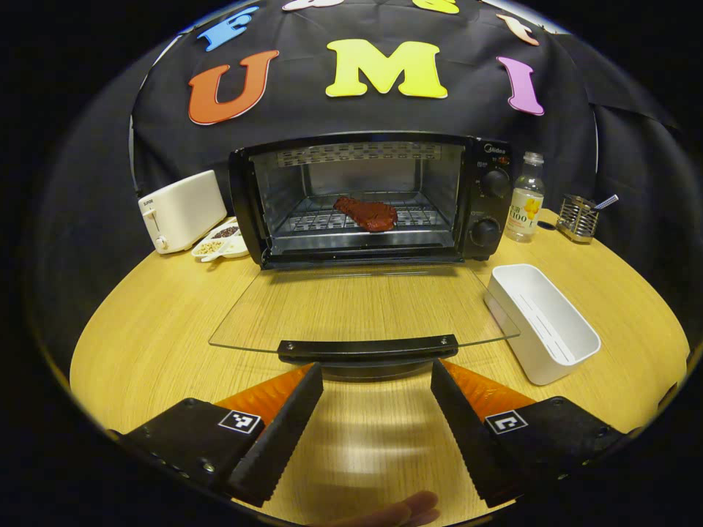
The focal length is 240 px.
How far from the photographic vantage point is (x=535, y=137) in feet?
1.524

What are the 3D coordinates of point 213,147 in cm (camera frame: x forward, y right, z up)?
(51.1, -41.4, 37.7)

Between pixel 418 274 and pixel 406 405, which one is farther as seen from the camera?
pixel 418 274

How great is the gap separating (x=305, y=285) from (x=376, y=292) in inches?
3.71

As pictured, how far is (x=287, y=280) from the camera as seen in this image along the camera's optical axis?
1.030 feet

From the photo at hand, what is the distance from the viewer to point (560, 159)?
19.17 inches

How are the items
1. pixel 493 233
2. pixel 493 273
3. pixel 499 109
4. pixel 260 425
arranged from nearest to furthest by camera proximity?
1. pixel 260 425
2. pixel 493 273
3. pixel 493 233
4. pixel 499 109

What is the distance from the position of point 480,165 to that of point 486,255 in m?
0.144

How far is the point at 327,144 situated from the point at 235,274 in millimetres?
255

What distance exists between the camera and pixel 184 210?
396 mm

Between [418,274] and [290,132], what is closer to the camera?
[418,274]

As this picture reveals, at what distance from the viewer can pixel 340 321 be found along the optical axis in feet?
0.785

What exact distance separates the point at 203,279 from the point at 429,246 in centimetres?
35.5

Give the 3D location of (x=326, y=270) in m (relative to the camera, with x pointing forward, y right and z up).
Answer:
(0.328, -0.035, -0.011)

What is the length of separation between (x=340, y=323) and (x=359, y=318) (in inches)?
0.83

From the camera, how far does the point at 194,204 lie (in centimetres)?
42.8

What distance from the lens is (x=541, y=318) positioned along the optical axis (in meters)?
0.189

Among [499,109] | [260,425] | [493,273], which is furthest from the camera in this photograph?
[499,109]

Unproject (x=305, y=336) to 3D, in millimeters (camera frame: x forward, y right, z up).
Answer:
(224, -48, -83)

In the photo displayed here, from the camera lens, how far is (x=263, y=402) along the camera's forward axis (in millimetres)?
90

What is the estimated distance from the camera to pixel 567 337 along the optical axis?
145 millimetres

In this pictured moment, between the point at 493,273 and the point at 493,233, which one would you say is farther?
the point at 493,233

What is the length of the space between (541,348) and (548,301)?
0.088 metres
